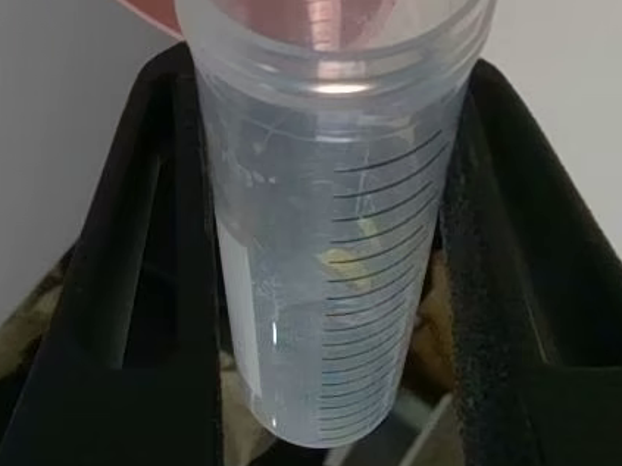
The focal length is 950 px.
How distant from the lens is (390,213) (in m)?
0.12

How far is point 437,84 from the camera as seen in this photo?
0.10 metres

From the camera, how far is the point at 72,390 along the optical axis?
78mm

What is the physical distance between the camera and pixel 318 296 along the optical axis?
0.430ft

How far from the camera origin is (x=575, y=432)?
0.248 feet

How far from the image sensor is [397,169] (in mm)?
113

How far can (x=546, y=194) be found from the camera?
100 mm

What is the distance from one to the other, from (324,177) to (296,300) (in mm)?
27

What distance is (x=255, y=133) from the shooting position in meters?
0.11

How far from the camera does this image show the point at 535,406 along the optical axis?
78 mm

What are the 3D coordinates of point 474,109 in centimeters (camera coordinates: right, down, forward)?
(1.9, -1.5, 11.4)

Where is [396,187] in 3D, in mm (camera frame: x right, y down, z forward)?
(10, -6, 115)

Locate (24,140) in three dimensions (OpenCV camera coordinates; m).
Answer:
(-0.167, -0.054, 0.539)
